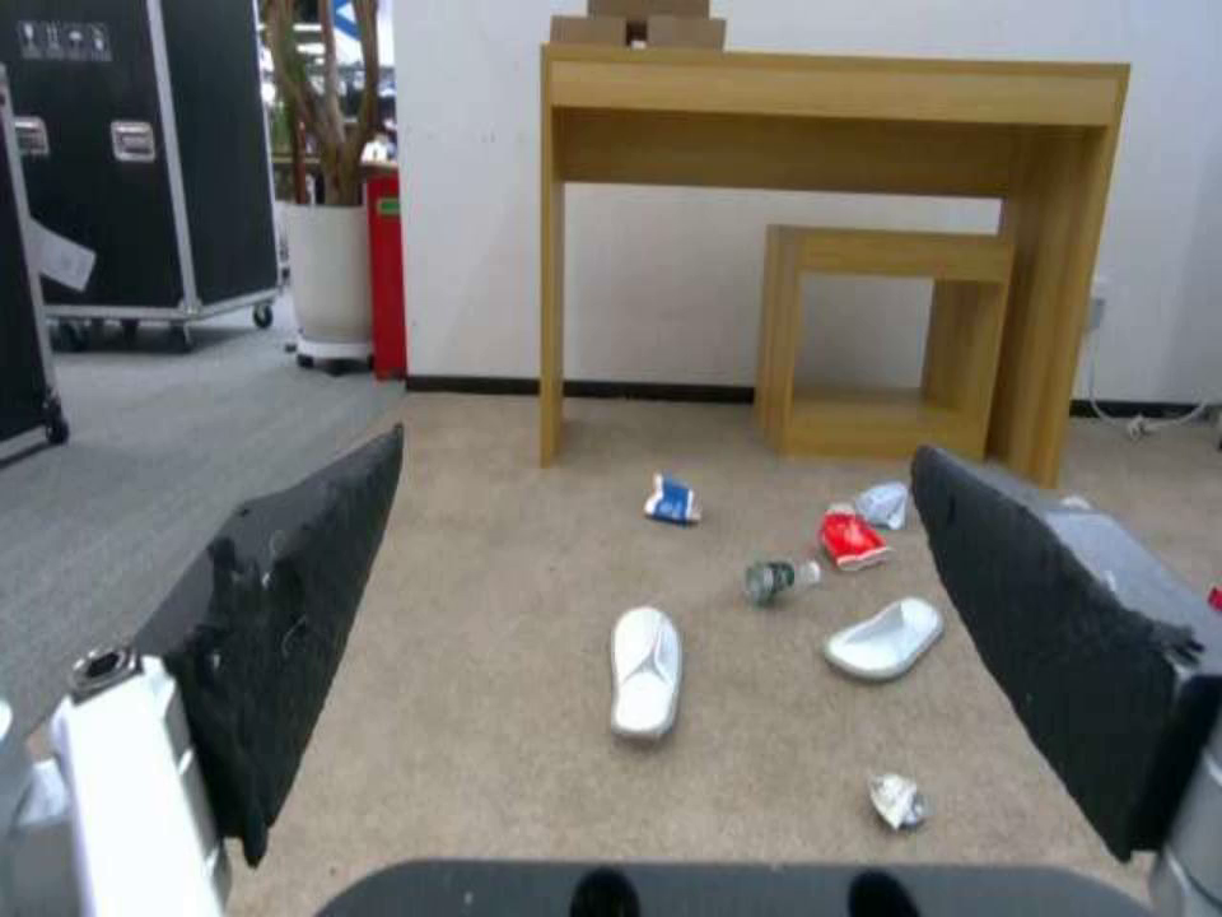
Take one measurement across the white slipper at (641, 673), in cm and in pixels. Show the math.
Actual span ≈ 10.0 cm
Edges: (612, 673), (681, 673)
Span in pixels = 681 − 612 = 69 px
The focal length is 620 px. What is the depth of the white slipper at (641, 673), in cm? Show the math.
Depth = focal length × actual span ÷ span in pixels = 620 × 10.0 ÷ 69 = 89.9 cm
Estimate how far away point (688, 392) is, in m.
2.21
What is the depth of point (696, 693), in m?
0.90
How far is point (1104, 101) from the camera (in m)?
1.43
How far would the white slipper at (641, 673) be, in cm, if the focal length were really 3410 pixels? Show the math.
Depth = focal length × actual span ÷ span in pixels = 3410 × 10.0 ÷ 69 = 494.2 cm
